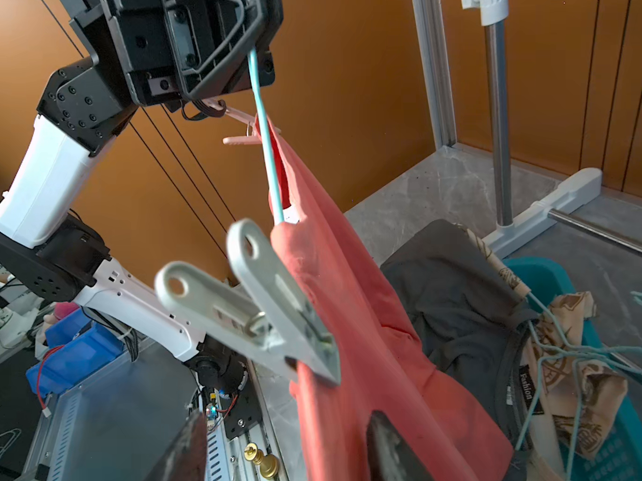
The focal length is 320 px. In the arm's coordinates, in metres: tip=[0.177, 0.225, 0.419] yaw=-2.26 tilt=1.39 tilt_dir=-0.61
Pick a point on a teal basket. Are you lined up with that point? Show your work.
Teal basket: at (625, 461)
Going straight down, the gripper lands: below the image
Gap right in the image ≈ 0.191 m
Gap up in the image ≈ 0.073 m
Image right, in the arm's axes = (cos(yaw), sin(yaw)) = (cos(-2.26), sin(-2.26)) = (-0.636, -0.772)
Image up, in the arm's axes = (-sin(yaw), cos(yaw)) = (0.772, -0.636)
Move = gap right × image right + gap up × image up = 0.191 × (-0.636, -0.772) + 0.073 × (0.772, -0.636) = (-0.065, -0.194) m
Goal = tip + move = (0.177, 0.225) + (-0.065, -0.194) = (0.112, 0.031) m
Length of the move = √((-0.065)² + (-0.194)²) = 0.205 m
Lined up (within 0.02 m)? 0.205 ≥ 0.02, so no
